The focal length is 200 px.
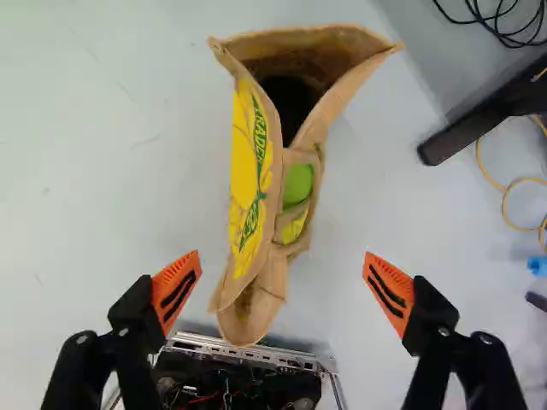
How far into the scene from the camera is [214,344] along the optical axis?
60.3cm

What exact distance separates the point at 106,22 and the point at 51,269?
703 mm

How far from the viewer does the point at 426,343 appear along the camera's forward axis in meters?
0.100

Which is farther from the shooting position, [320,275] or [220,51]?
[320,275]

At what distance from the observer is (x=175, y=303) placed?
138 millimetres

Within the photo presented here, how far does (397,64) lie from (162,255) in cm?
82.0

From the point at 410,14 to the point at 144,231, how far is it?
35.20 inches

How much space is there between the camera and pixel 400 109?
530 mm

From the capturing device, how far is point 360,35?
0.712 feet

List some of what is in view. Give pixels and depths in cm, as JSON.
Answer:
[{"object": "bag", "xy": [274, 196], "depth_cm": 28.8}]

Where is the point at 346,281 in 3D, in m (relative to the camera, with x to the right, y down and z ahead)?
(0.204, 0.215, 0.640)

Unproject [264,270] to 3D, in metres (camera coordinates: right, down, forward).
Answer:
(-0.028, 0.094, 0.335)

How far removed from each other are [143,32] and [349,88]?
0.547m

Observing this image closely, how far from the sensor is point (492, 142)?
0.558 m

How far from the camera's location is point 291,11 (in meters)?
0.473

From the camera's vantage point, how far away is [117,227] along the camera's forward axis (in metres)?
0.581

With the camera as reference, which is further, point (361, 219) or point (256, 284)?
point (361, 219)

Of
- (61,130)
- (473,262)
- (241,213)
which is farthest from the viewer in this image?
(473,262)
